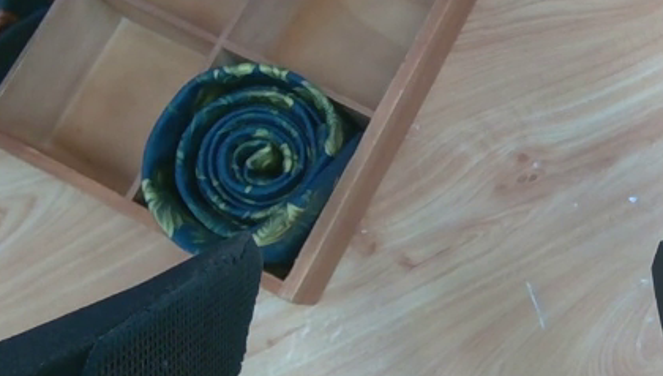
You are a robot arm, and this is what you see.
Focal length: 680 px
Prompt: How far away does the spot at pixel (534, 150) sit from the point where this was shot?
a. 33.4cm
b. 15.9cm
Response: a. 33.4cm

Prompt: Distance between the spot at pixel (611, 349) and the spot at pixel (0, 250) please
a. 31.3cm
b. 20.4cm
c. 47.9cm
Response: a. 31.3cm

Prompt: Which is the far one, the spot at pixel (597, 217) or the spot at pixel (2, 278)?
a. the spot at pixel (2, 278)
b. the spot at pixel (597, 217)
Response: a. the spot at pixel (2, 278)

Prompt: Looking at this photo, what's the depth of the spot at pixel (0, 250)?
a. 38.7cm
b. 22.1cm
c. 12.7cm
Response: a. 38.7cm

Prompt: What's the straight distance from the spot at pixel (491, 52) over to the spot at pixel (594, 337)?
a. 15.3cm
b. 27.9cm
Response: a. 15.3cm

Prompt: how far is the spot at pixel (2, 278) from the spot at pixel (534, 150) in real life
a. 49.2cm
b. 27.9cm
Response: b. 27.9cm

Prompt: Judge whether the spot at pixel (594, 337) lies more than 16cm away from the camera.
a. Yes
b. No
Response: a. Yes

